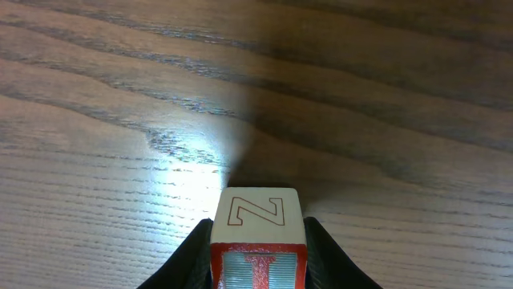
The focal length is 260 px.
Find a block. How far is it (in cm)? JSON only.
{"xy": [257, 237], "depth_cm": 7.7}
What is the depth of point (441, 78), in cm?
8.9
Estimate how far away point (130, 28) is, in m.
0.091
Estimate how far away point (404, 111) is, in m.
0.093
